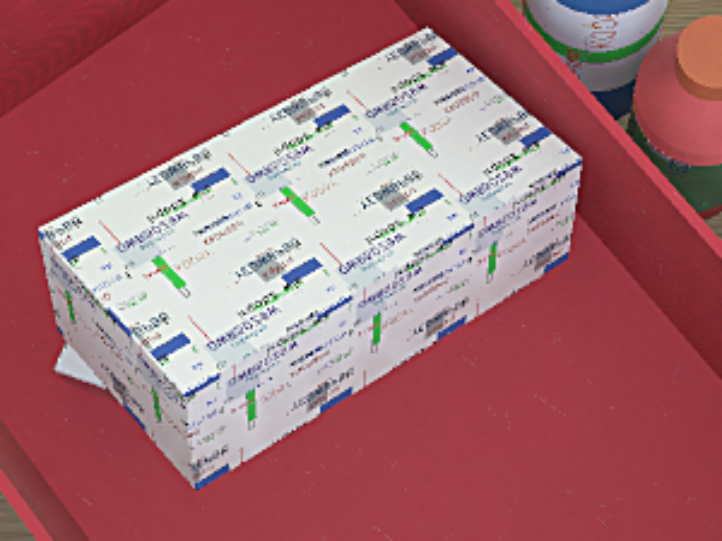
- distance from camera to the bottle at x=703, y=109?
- From where the picture was taken, the bottle at x=703, y=109 is about 670 millimeters away.
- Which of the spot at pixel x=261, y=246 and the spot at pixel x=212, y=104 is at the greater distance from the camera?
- Comparing how far the spot at pixel x=261, y=246 and the spot at pixel x=212, y=104 are from the camera, the farther is the spot at pixel x=212, y=104.
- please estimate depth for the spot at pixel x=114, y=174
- The spot at pixel x=114, y=174 is at a depth of 787 millimeters.
